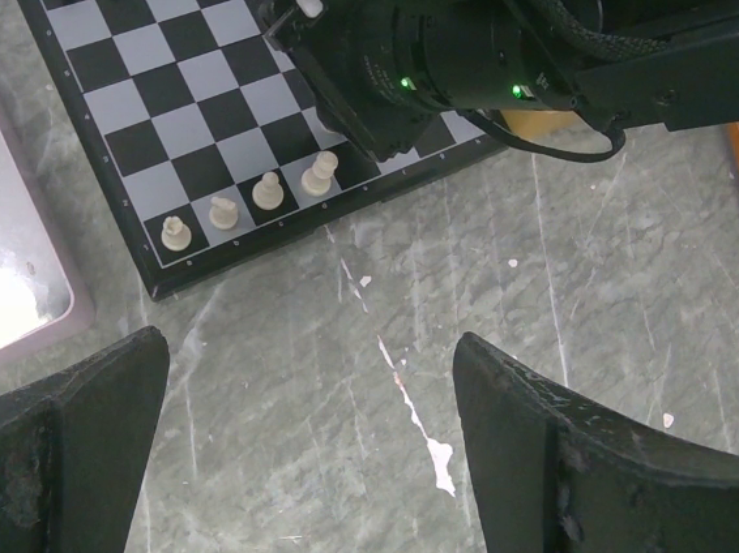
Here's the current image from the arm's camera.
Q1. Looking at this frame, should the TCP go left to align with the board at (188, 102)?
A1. yep

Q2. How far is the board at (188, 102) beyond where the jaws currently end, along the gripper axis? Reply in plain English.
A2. Projected onto the approach axis, the distance from the fingertips to the board at (188, 102) comes to 24.3 cm.

